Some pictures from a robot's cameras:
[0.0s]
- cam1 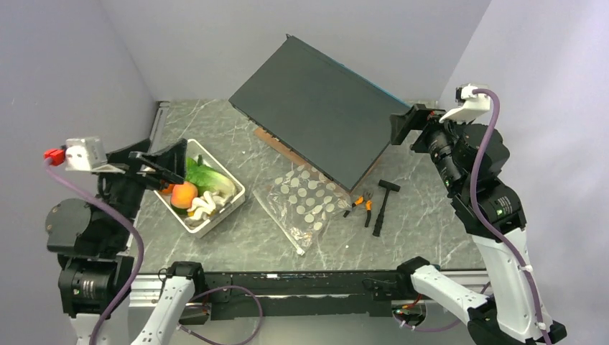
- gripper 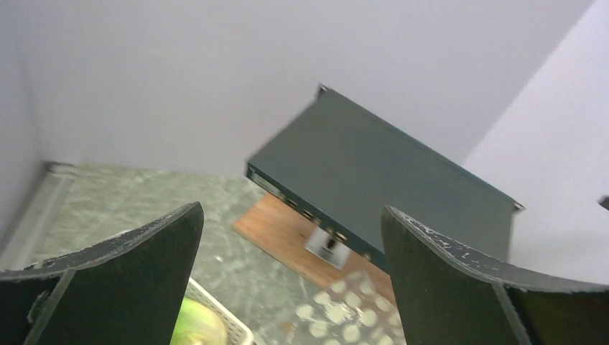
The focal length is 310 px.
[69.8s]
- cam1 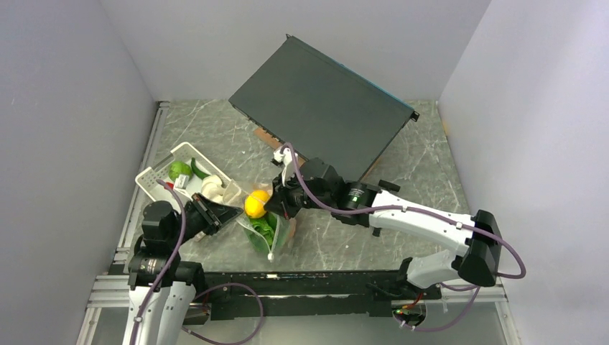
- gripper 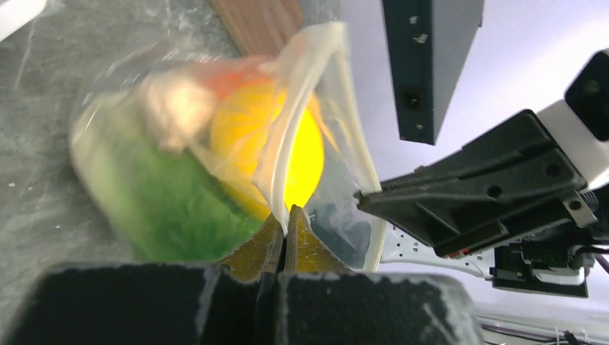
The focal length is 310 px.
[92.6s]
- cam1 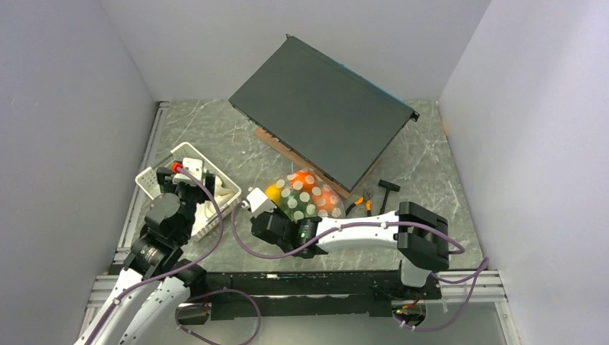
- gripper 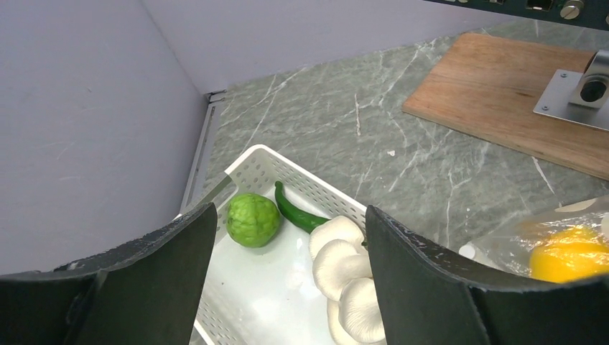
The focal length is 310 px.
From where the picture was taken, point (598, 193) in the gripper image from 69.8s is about 22.2 cm away.
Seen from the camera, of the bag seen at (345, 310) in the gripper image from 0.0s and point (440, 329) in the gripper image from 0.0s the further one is the bag seen at (345, 310) in the gripper image from 0.0s.
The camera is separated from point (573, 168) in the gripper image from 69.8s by 17.4 cm.
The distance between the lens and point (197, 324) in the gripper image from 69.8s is 3.1 cm.
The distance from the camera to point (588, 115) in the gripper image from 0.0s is 73.5 cm.
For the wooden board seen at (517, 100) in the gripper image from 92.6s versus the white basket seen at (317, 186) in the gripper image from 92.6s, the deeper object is the wooden board.
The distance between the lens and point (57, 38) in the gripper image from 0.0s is 56.9 cm.
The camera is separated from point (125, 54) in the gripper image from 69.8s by 29.7 cm.
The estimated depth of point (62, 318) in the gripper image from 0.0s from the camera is 6.3 cm.
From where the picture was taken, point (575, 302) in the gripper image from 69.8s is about 70.3 cm away.
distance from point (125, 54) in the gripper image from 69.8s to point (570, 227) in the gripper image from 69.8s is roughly 44.1 cm
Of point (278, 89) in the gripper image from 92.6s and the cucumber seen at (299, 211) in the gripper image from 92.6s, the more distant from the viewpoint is point (278, 89) in the gripper image from 92.6s.
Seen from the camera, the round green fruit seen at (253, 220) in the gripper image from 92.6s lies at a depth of 39.7 cm.
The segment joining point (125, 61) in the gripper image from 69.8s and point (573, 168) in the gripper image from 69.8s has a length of 36.2 cm.
